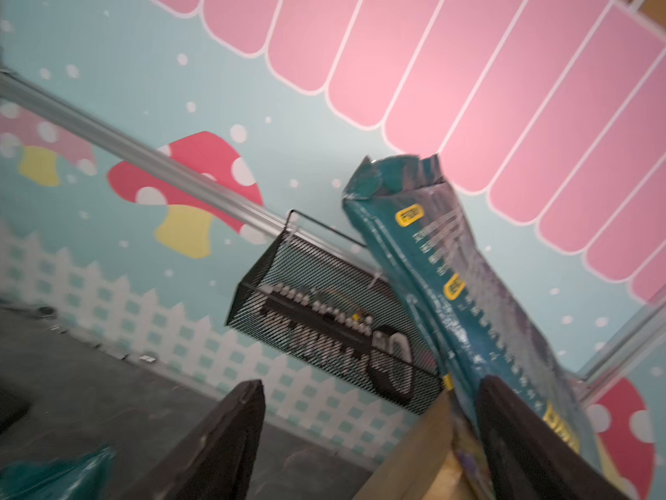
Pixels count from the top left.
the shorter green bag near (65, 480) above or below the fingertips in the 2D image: below
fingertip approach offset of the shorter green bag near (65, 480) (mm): 67
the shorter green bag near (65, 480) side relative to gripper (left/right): left
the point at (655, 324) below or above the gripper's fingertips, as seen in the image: above
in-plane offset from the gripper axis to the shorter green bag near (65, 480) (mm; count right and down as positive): (-266, 195)
